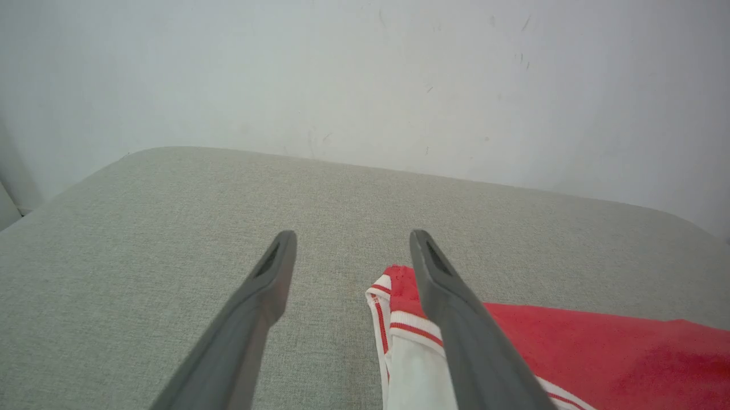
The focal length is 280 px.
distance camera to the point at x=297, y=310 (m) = 0.218
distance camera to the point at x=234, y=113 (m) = 0.588
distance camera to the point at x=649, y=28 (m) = 0.492
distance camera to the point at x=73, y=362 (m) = 0.173
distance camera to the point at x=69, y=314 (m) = 0.197
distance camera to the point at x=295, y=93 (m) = 0.564
